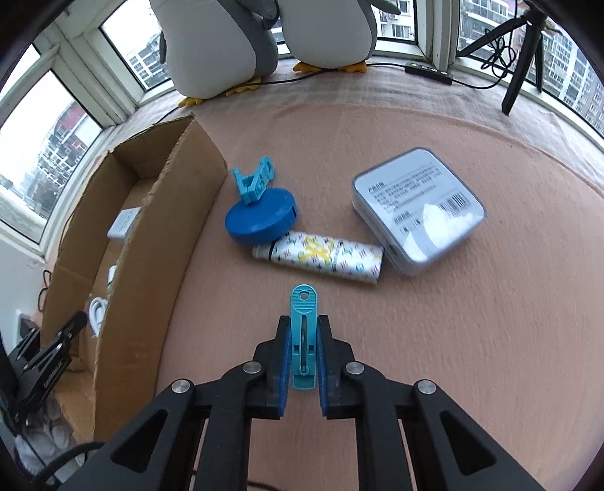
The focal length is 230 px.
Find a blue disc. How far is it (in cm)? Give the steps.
Pixel: (263, 220)
Edge pixels: (228, 233), (295, 203)
Size in pixels = √((295 − 228)² + (233 − 203)²) = 73 px
True size ≈ 4.6 cm
Distance from the camera = focal length × true size / size in pixels = 230 × 4.6 / 73 = 14.5 cm
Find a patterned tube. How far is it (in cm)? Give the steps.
Pixel: (342, 258)
Edge pixels: (263, 244), (381, 265)
Size in pixels = √((381 − 263)² + (265 − 244)²) = 120 px
True size ≈ 7.3 cm
Distance from the camera = focal length × true size / size in pixels = 230 × 7.3 / 120 = 14.0 cm
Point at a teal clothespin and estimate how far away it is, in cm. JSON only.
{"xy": [252, 186], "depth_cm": 14.6}
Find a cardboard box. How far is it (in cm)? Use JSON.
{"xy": [168, 171], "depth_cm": 12.2}
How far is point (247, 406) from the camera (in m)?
0.064
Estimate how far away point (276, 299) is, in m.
0.145
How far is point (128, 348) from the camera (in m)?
0.108
